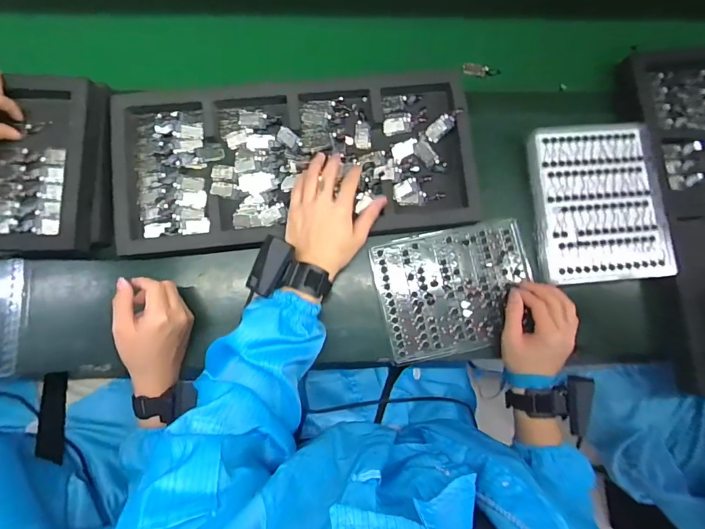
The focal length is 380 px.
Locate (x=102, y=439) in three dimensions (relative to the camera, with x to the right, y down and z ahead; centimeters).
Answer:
(-38.3, 26.8, 58.4)

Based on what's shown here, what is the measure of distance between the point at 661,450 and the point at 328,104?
32.12 inches

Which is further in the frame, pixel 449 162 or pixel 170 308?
pixel 449 162

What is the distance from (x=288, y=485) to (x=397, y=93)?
50.8cm

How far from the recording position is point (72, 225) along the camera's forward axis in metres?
0.48

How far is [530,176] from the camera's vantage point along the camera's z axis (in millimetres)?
557

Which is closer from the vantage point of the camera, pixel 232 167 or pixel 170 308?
pixel 170 308

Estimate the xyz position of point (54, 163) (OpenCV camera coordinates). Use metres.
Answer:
(-0.380, -0.128, 0.486)

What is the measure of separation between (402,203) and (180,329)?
13.15 inches

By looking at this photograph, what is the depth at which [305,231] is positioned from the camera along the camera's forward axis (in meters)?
0.47

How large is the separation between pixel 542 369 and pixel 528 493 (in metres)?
0.22

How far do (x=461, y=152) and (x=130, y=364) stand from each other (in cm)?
50.7

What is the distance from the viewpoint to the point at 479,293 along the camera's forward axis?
1.786 feet

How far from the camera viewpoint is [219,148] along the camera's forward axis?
531 mm

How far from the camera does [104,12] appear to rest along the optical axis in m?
0.64

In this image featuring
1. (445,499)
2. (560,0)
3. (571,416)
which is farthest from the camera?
(560,0)

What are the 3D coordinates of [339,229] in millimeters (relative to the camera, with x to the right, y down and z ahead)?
(-16, -44, 480)

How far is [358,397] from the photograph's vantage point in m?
0.58

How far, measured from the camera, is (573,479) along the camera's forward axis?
45.8 centimetres

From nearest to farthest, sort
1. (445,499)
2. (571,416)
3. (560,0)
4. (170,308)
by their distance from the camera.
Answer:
(445,499), (170,308), (571,416), (560,0)

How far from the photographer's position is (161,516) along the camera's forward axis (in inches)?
10.31

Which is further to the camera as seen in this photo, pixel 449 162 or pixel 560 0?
pixel 560 0

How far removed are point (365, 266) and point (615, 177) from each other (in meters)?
0.39
